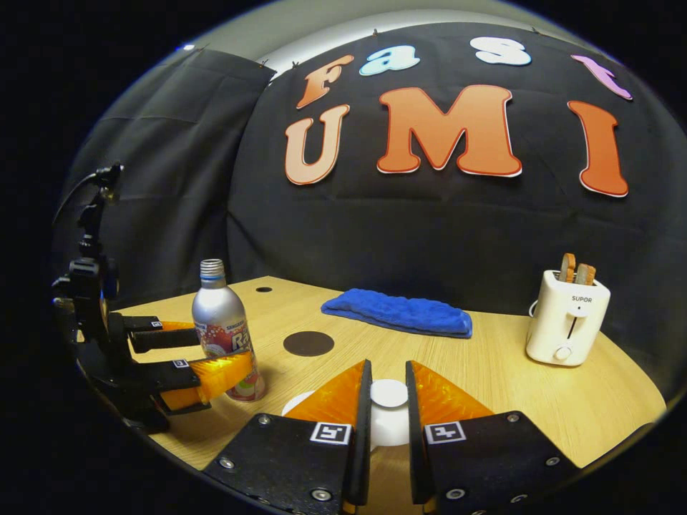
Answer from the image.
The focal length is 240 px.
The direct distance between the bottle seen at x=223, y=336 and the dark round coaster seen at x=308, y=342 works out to 22.3 centimetres.
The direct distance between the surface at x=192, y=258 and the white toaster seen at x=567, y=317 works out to 108.5 centimetres.
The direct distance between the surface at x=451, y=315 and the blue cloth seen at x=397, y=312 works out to 12.3 centimetres.
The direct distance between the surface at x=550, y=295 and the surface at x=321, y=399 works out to 35.8 centimetres.
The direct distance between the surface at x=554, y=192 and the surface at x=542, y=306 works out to 28.5 centimetres.
